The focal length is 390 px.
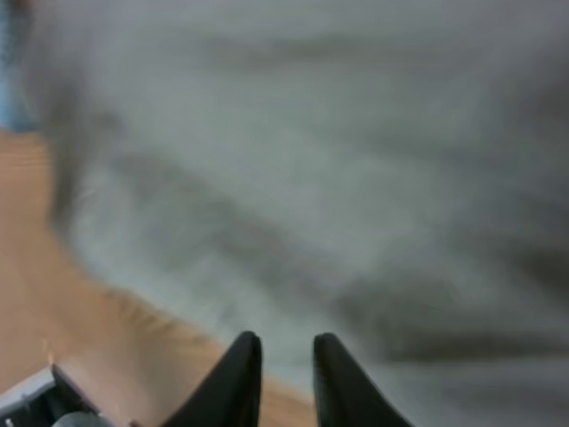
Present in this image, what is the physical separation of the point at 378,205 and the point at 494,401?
0.088m

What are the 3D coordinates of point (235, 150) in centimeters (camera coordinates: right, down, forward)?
(-2.7, -3.5, 21.1)

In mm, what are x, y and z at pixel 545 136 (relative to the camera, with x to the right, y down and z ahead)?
(78, -23, 114)

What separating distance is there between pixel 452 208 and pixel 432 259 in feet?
0.074

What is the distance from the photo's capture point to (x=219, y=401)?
0.061 meters

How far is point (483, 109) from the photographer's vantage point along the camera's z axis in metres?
0.123

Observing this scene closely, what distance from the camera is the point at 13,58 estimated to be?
0.354m

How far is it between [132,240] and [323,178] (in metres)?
0.220

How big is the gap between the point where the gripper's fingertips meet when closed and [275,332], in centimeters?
13.9

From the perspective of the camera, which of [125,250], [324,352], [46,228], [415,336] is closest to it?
[324,352]

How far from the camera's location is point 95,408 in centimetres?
62.6

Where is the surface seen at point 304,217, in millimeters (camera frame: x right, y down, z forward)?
(10, 2, 189)

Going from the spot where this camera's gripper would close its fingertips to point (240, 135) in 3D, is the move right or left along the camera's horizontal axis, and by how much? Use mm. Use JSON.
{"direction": "left", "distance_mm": 24}

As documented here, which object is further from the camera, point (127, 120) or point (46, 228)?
point (46, 228)

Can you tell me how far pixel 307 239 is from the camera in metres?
0.192

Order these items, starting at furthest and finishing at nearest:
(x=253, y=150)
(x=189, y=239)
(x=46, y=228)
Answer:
(x=46, y=228) > (x=189, y=239) > (x=253, y=150)

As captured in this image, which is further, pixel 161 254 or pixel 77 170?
pixel 77 170

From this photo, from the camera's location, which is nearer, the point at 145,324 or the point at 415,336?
the point at 415,336

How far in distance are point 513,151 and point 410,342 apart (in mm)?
90

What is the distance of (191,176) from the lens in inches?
9.72

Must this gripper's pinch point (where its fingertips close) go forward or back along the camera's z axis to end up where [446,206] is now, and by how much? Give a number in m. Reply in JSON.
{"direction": "forward", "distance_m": 0.045}

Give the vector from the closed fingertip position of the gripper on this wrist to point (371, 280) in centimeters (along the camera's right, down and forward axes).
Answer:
(3.9, -0.5, 7.7)

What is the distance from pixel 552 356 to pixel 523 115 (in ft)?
0.266

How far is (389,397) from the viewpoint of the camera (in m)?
0.183

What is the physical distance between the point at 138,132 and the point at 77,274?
292mm

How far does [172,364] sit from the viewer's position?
13.93 inches

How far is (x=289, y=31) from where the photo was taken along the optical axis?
0.166 meters
